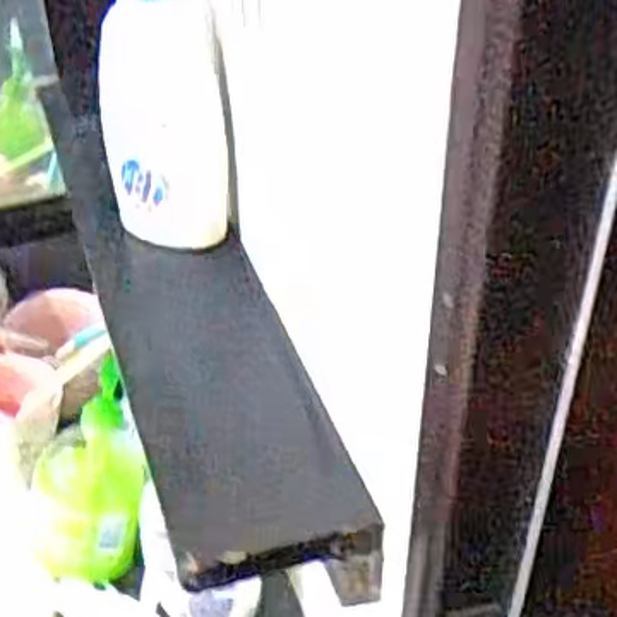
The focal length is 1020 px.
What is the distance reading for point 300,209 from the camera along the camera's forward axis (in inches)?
23.59

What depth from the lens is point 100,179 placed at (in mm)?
727

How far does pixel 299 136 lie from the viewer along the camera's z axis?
0.570 m

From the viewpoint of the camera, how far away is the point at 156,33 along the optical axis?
58.6 cm

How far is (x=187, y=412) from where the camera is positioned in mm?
549

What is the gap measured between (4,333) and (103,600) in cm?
25.3

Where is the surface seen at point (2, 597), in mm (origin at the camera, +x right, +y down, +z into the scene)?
(-279, 263, 890)

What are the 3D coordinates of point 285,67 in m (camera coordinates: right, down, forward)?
(-0.013, -0.126, 0.549)

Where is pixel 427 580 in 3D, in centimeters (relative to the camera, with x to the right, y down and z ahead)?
(5.6, 12.9, 48.1)

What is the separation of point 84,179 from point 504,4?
49.4 centimetres

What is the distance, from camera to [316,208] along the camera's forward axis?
1.914 ft

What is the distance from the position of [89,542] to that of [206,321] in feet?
0.730

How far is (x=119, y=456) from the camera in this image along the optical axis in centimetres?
73.9

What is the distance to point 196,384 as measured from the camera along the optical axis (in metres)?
0.568

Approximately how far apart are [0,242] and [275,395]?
1.471ft

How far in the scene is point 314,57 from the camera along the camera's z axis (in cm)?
52.4

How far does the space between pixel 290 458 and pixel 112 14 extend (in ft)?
0.901

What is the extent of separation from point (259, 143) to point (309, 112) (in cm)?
6.1
